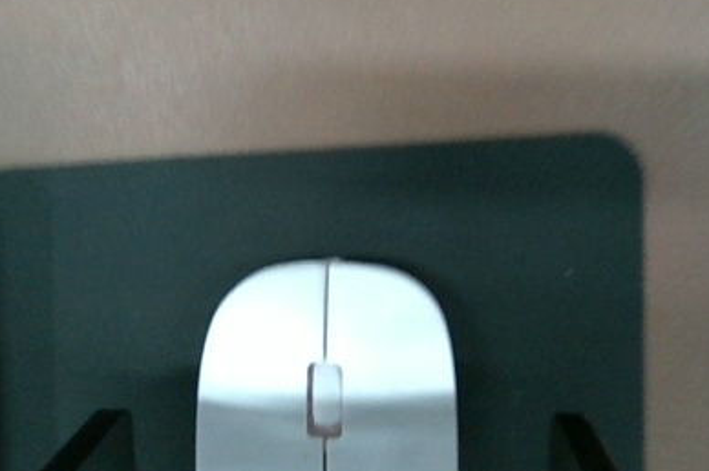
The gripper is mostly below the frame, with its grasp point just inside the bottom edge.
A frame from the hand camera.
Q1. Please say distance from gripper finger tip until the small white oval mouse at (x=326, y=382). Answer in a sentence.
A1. The small white oval mouse at (x=326, y=382) is located 2.1 cm from the end effector's fingertips.

